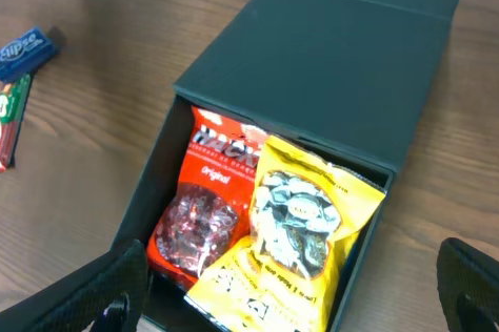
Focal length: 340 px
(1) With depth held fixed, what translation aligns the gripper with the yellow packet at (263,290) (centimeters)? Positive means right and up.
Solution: (-1.9, -13.9)
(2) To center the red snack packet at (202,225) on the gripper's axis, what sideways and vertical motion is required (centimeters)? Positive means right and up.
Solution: (-7.5, -12.0)
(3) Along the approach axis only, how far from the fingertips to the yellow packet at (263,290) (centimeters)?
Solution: 11.6
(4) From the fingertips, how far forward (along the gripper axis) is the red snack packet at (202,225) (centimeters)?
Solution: 16.9
